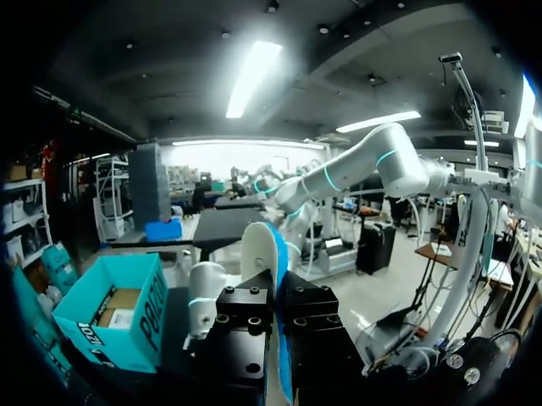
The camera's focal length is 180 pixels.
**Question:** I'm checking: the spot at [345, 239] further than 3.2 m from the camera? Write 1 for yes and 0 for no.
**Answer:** 0

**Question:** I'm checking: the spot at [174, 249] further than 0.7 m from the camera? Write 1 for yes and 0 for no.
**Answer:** 1

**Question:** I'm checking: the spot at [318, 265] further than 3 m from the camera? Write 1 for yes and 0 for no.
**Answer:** 0

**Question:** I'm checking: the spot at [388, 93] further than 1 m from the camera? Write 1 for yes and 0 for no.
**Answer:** 1

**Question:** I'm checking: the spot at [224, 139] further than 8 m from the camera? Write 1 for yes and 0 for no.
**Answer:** 0

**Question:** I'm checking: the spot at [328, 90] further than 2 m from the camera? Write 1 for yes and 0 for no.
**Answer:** 1

